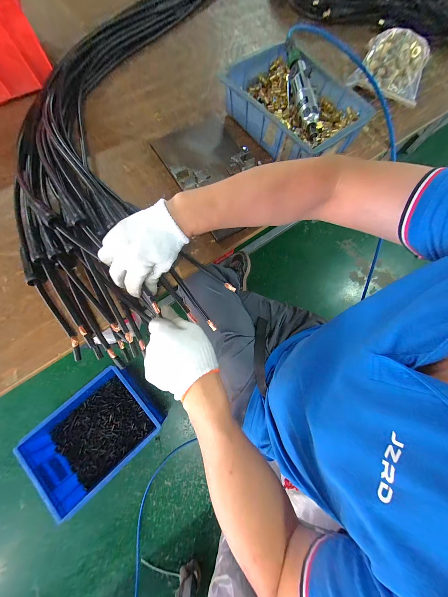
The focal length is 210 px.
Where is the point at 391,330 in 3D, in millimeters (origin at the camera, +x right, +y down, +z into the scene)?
(193, 36, 237)

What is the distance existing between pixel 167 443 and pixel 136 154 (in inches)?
46.81

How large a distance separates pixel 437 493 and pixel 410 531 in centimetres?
3.1

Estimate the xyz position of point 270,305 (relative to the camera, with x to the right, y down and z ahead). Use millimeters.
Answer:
(133, 20, 583)

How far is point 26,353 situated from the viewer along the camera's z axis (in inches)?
14.35

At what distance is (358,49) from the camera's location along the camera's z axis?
0.626m

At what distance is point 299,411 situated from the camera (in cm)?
31.5

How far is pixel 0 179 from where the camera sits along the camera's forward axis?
44.8 cm

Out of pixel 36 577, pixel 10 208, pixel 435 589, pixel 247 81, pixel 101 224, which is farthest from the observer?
pixel 36 577

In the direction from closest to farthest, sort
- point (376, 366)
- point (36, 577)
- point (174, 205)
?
point (376, 366), point (174, 205), point (36, 577)

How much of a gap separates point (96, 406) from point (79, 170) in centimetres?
98.4

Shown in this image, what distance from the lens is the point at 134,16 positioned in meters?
0.499

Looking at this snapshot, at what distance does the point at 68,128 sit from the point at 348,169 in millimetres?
590

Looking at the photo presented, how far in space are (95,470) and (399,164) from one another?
1428 millimetres

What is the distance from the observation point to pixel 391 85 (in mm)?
562

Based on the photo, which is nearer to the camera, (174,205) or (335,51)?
(174,205)

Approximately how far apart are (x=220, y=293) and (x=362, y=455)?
378 millimetres

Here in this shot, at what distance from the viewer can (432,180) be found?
0.238 m

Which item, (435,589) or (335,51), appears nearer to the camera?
(435,589)

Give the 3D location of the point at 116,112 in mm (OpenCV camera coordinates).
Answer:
(-265, -460, 507)

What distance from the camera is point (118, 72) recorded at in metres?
0.533

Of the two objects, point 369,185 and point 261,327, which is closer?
point 369,185

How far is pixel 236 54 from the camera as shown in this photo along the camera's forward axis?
0.620 meters
